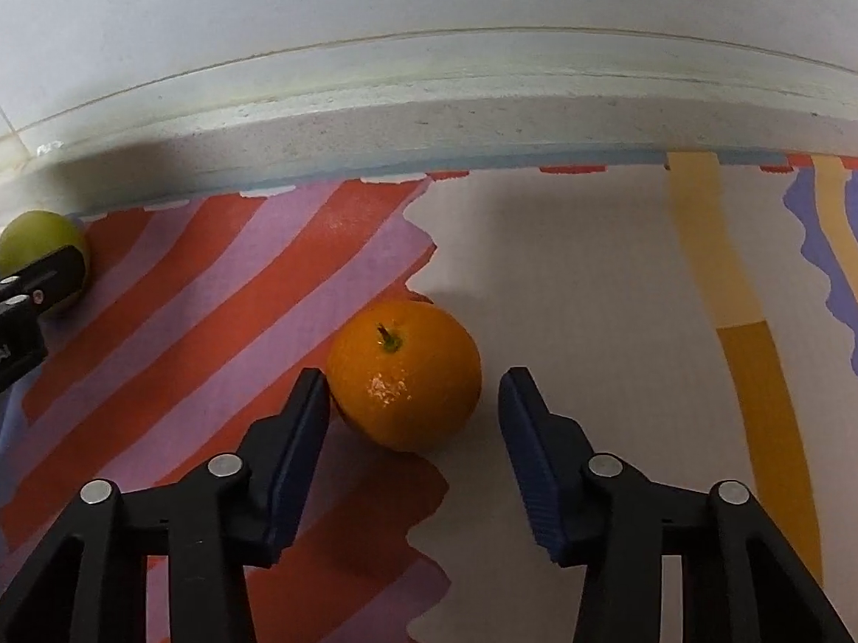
Is the measured width of the orange at column 406, row 374 above 0.05 metres?
A) No
B) Yes
A) No
Which direction, right or left, would a robot push the orange at column 406, row 374 to get it to the green fruit at column 35, row 240?
A) left
B) right
A) left
vertically in the picture, does the green fruit at column 35, row 240 go down or up to reach the orange at column 406, row 374?
A) down
B) up
A) down
